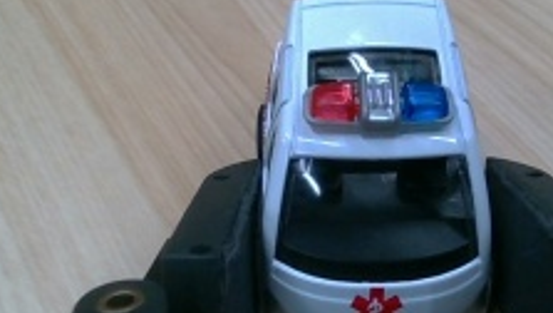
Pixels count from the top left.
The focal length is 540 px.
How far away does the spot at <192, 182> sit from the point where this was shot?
Estimated at 12.4 cm.
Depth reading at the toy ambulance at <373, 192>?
Roughly 8.3 cm from the viewpoint.
